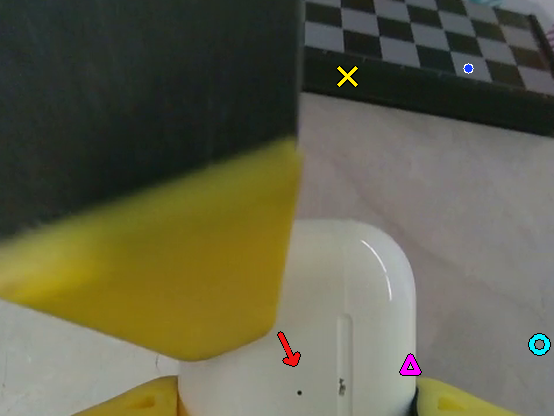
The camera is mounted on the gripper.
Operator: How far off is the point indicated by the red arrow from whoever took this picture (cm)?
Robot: The distance between the lens and the point indicated by the red arrow is 7.3cm.
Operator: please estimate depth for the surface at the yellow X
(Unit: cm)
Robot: Relative to the camera, the surface at the yellow X sits at a depth of 45.5cm.
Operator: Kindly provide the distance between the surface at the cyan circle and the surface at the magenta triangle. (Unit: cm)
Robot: The surface at the cyan circle and the surface at the magenta triangle are 32.6cm apart.
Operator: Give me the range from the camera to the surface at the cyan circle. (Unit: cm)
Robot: The distance between the lens and the surface at the cyan circle is 33.9cm.
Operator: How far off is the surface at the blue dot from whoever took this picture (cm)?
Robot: Relative to the camera, the surface at the blue dot sits at a depth of 47.8cm.
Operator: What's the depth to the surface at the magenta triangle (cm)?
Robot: The range from the camera to the surface at the magenta triangle is 7.8cm.
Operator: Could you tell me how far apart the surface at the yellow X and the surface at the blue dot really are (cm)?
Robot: The actual distance between the surface at the yellow X and the surface at the blue dot is close to 13.3cm.
